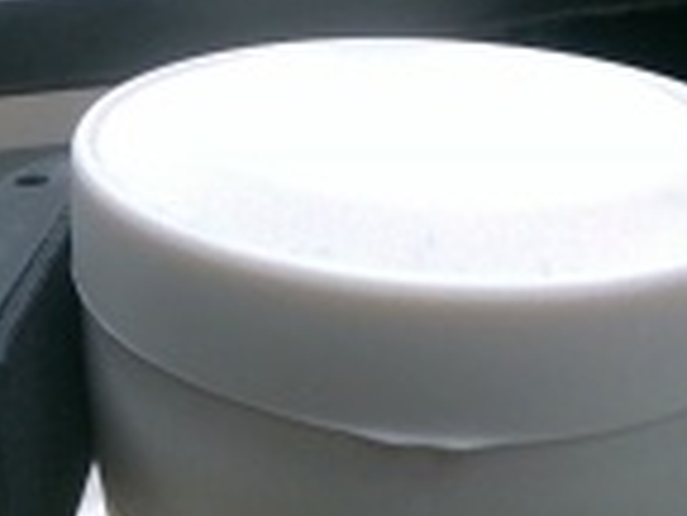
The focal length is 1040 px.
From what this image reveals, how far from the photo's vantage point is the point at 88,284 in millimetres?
74

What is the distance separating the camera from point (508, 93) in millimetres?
92

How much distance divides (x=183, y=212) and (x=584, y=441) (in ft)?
0.093

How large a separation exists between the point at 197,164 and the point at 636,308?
0.031m

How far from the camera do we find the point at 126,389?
0.073m

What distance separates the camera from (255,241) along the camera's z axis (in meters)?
0.063

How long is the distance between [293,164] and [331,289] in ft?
0.054

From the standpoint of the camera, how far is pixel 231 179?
7.1cm

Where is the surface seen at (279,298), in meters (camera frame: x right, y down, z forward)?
(-0.004, 0.002, 0.061)

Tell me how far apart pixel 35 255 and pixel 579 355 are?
0.044 meters

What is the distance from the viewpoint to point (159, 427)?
7.1 cm

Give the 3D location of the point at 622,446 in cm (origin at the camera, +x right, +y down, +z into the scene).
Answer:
(1.7, 1.1, 6.5)

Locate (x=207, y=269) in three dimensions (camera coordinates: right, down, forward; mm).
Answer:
(-8, 1, 63)

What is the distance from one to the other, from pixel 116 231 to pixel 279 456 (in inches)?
0.70

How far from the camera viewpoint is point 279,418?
2.53 inches

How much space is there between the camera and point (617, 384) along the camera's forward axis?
0.063 m

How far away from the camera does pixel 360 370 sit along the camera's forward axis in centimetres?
6.1
